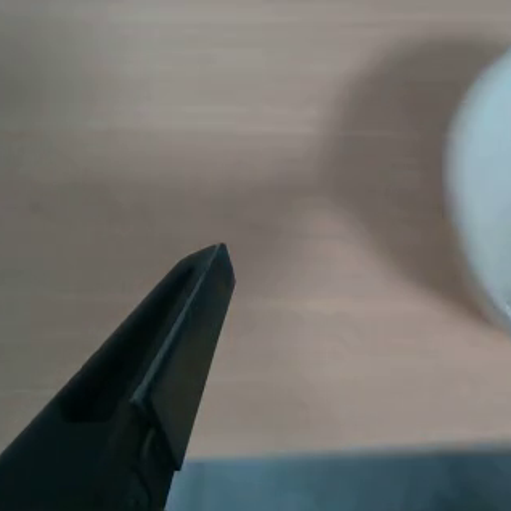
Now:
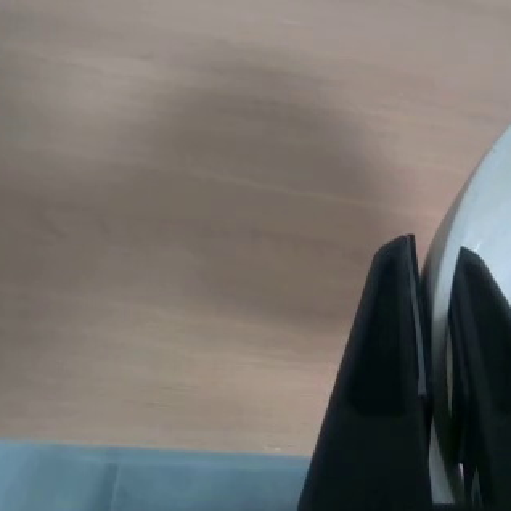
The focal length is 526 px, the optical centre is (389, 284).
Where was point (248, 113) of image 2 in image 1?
[267, 47]
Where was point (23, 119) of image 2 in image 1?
[14, 99]
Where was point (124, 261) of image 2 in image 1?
[153, 248]
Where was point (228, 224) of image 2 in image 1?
[265, 187]
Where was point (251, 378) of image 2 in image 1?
[317, 366]
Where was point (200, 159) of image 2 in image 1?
[220, 114]
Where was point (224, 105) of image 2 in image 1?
[237, 42]
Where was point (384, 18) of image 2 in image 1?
out of view
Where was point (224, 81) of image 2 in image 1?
[233, 11]
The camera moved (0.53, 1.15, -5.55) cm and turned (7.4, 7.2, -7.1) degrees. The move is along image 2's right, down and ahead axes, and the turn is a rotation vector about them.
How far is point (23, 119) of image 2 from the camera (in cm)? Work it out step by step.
Same point in image 1: (14, 99)
Lens distortion: too large to triangulate
Depth by eye ≈ 29.4 cm
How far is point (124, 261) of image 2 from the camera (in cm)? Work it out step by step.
Same point in image 1: (153, 248)
Lens distortion: small
Without the rotation = (153, 248) rotated by (-7.4, -7.2, 7.1) degrees = (72, 281)
Shift in x = 72 − 124 = -52 px
Pixels from centre = 72 − 389 = -317 px
Depth = (focal length × move right − pixels from centre × move ahead) ÷ shift = (526 × 0.53 − (-317) × (-5.55)) ÷ (-52) = (278.78 − 1759.35) ÷ (-52) = -1480.57 ÷ (-52) = 28.5 cm
